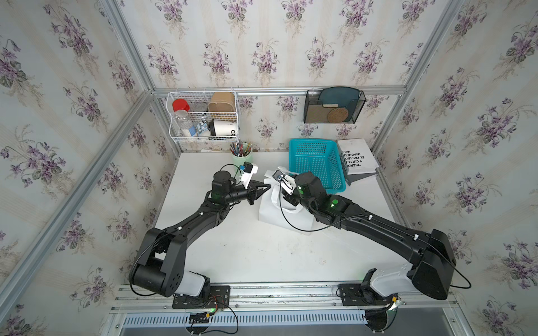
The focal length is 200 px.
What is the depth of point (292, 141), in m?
1.15
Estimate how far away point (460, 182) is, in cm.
73.4
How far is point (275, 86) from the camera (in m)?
0.98
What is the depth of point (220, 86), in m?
0.98
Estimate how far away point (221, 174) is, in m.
0.68
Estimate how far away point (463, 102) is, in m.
0.72
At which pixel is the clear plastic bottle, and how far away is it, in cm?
(184, 124), 93.5 cm
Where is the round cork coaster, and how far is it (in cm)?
(335, 115), 99.3 cm
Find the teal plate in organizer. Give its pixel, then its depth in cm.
(340, 97), 94.3 cm
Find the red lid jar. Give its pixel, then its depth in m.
(178, 104), 0.935 m
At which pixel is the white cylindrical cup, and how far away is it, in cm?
(217, 128), 95.9 cm
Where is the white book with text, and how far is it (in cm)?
(358, 158), 108.2 cm
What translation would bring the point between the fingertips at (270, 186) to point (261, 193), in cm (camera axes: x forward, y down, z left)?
-1.7, 2.4, 3.4
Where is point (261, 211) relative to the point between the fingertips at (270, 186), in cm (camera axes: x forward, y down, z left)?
6.4, 11.0, 3.8
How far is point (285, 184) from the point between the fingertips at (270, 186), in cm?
17.3
